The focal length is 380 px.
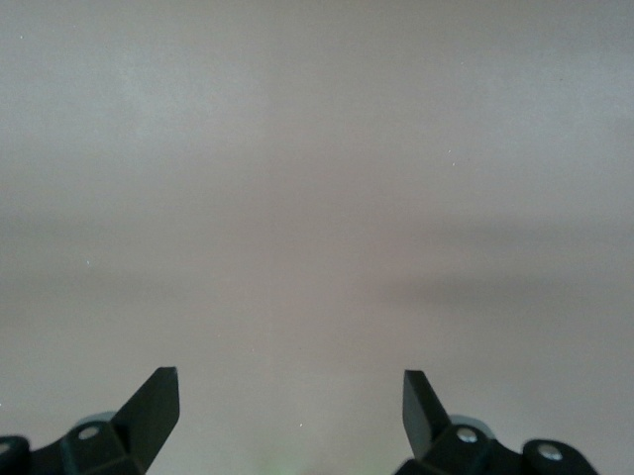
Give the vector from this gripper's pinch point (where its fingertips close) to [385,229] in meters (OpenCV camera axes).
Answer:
(0.106, -0.074, 0.387)

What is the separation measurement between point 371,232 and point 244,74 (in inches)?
10.88

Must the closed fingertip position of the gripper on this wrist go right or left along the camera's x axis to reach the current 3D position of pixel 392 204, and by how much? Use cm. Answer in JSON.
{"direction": "right", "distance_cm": 11.4}

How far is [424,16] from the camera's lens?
0.483 meters

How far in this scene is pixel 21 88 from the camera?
0.521m

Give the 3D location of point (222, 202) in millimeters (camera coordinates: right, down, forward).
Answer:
(-139, -53, 550)

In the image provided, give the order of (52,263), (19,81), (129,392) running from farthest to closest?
(129,392)
(52,263)
(19,81)

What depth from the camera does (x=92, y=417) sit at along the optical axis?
64.6 cm

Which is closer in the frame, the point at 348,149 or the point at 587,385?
the point at 348,149

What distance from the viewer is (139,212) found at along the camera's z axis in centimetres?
55.7

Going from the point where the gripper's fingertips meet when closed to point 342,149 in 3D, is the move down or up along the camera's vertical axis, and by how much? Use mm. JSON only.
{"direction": "up", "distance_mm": 182}

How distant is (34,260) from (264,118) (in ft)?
1.366

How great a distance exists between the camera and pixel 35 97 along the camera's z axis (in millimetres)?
523

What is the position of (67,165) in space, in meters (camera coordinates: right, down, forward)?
(-0.361, -0.105, 0.545)

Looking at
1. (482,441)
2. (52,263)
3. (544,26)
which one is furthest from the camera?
(52,263)

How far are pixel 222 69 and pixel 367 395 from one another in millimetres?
532

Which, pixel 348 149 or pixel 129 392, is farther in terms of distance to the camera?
pixel 129 392

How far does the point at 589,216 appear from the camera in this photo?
536 mm

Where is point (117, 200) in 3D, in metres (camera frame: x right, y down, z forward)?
(-0.294, -0.056, 0.554)

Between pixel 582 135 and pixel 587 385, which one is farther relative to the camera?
pixel 587 385

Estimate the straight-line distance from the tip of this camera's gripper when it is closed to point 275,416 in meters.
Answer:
0.527

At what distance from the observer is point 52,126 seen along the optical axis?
532mm

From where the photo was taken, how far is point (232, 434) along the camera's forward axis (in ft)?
2.114

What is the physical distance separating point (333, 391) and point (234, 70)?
50.1 cm

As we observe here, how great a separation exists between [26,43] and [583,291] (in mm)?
855

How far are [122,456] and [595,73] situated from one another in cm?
63.0

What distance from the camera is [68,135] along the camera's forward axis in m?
0.534
